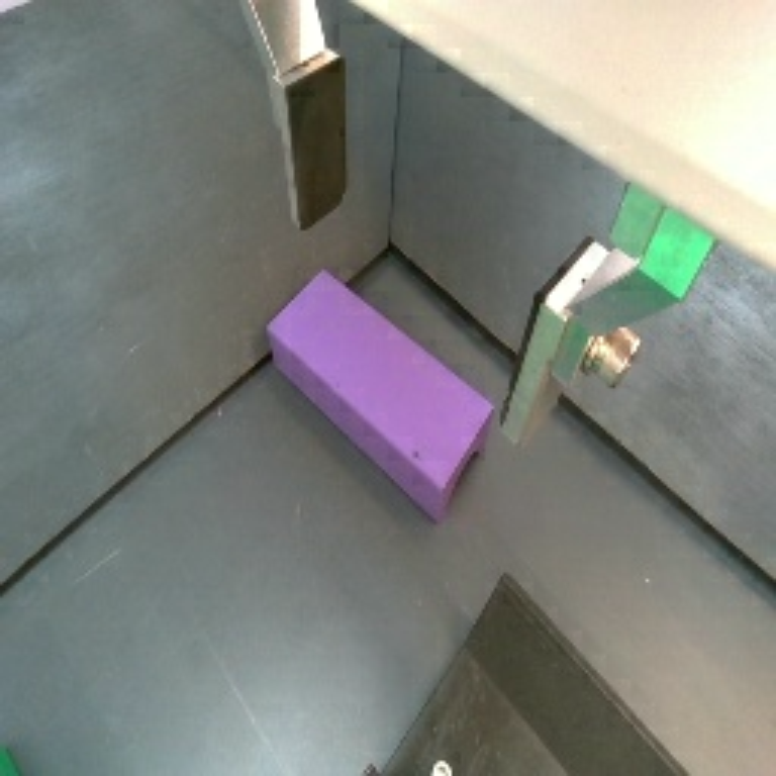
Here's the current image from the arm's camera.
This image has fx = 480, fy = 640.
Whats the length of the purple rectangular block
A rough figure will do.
0.15 m.

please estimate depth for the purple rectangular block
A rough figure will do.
0.30 m.

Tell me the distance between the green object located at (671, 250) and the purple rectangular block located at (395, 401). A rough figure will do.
0.22 m.

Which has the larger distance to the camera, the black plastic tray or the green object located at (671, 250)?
The black plastic tray.

